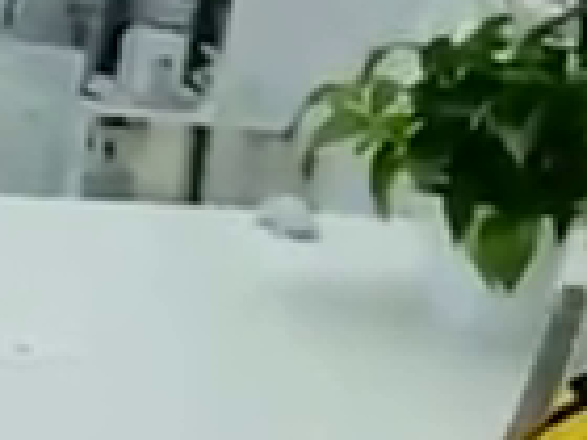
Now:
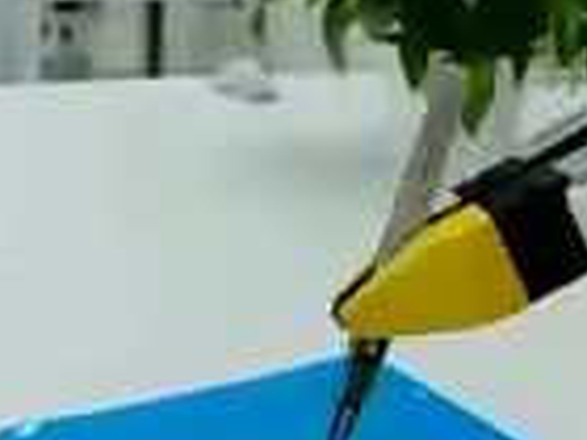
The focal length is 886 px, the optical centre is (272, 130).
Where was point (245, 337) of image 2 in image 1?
out of view
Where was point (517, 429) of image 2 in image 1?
out of view
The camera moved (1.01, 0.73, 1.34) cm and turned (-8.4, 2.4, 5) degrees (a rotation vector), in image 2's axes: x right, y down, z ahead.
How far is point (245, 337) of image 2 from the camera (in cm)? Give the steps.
In image 1: out of view, so can't triangulate
Estimated depth ~ 49.7 cm
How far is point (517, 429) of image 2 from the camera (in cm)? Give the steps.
In image 1: out of view, so can't triangulate
Estimated depth ~ 40.9 cm
